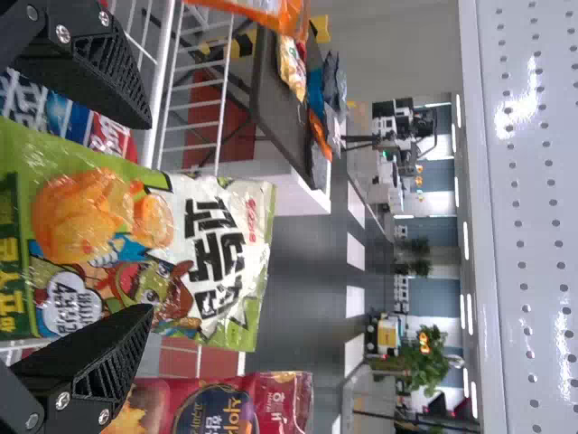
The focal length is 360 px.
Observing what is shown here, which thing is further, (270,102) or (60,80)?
(270,102)

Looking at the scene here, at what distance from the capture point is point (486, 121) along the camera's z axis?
29.6 cm

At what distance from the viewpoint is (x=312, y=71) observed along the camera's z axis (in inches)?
63.97

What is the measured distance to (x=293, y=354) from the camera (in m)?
3.53

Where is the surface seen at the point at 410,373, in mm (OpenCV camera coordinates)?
(2170, 2944, 6539)

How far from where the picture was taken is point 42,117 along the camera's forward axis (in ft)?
1.12

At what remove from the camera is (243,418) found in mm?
293

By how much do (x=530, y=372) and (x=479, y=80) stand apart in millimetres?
235

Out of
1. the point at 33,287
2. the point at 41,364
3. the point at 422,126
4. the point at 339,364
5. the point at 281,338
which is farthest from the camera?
the point at 339,364

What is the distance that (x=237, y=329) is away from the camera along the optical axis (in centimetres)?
31.5

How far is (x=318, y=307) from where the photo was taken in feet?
13.82

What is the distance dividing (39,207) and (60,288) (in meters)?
0.06

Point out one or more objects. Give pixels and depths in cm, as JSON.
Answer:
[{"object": "green bag", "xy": [136, 234], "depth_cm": 27.4}]

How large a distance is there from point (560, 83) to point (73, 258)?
397 mm

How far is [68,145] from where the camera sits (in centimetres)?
26.2

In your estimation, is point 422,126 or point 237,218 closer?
point 237,218

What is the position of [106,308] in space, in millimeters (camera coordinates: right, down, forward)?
(-143, 72, 270)

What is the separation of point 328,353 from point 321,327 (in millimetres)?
507
